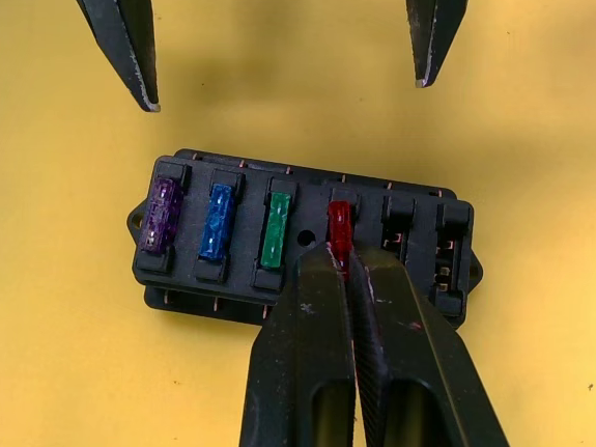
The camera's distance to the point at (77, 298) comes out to 13.6 centimetres.
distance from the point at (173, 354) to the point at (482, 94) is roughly 14.1 centimetres
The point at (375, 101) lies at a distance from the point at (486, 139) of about 4.2 centimetres.
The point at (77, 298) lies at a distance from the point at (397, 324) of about 11.5 centimetres.
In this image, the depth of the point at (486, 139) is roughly 14.2 centimetres.
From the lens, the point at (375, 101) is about 14.5 centimetres away.
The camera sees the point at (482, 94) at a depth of 14.4 centimetres.
